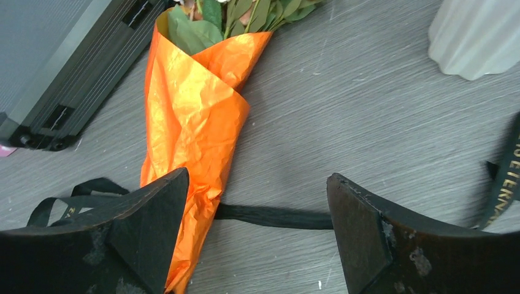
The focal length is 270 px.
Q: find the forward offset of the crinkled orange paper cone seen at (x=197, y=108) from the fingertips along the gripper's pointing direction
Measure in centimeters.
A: 11.0 cm
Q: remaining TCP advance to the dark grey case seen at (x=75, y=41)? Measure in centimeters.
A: 22.7 cm
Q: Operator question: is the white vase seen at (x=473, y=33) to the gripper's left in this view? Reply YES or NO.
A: NO
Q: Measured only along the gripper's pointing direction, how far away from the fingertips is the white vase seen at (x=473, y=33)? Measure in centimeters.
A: 10.9 cm
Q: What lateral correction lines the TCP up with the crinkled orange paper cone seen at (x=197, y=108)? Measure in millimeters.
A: left 59 mm
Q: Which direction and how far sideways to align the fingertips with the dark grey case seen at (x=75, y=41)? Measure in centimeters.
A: left 23.0 cm
